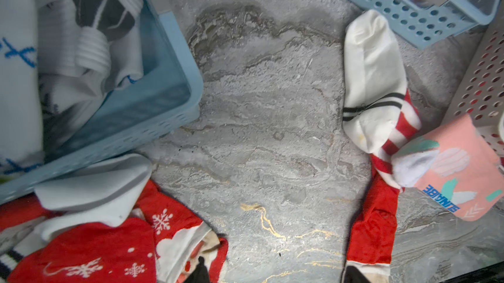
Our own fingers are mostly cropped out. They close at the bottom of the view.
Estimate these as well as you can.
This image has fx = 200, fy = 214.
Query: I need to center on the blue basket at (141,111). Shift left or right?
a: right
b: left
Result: b
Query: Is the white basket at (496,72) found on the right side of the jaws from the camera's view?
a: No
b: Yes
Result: b
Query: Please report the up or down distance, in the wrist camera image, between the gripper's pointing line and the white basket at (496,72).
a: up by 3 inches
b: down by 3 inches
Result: a
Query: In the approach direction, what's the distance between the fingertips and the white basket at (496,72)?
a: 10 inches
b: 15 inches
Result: a
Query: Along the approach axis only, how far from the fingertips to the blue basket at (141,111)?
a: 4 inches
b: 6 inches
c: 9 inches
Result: b
